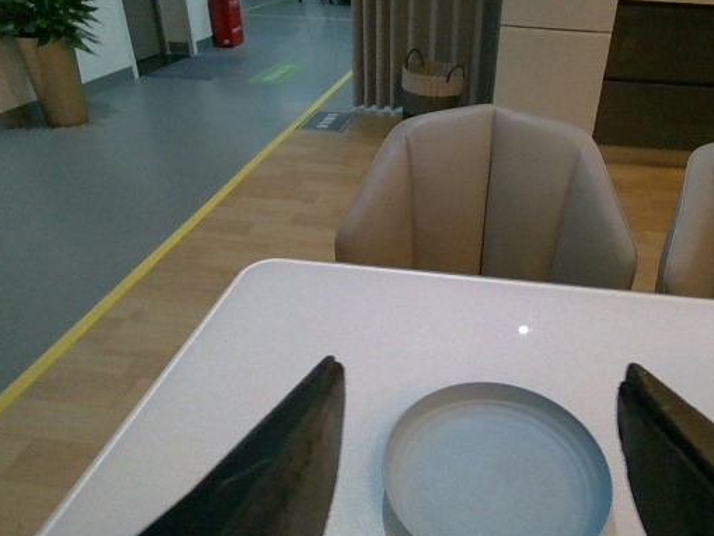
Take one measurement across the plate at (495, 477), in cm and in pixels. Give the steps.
True size ≈ 19.7 cm
Edges: (394, 428), (599, 531)
Size in the image = √((599 - 394)² + (531 - 428)²) = 229 px
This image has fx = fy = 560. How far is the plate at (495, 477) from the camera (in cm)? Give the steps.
Depth = focal length · true size / size in the image = 560 · 19.7 / 229 = 48.2 cm
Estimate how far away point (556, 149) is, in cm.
91.7
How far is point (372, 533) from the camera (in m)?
0.452
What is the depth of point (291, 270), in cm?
82.8
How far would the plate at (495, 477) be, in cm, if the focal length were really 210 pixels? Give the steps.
Depth = focal length · true size / size in the image = 210 · 19.7 / 229 = 18.1 cm
